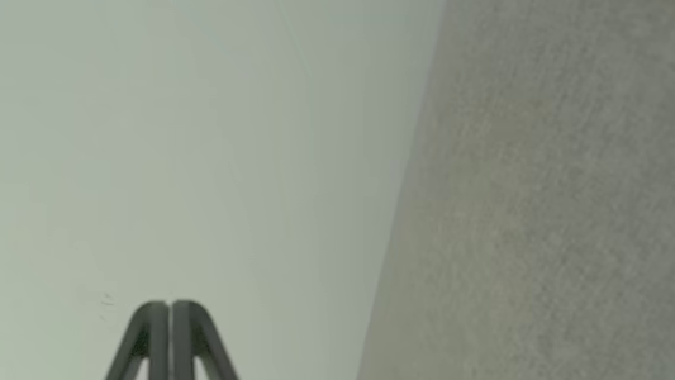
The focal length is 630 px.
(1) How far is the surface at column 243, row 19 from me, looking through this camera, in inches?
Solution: 22.5 inches
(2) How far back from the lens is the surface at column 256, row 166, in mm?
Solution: 634 millimetres
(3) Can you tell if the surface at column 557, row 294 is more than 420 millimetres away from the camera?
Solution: nope
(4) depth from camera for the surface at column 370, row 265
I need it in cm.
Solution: 71.3 centimetres
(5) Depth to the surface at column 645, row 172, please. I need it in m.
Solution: 0.213 metres
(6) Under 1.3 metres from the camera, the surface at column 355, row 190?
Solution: yep
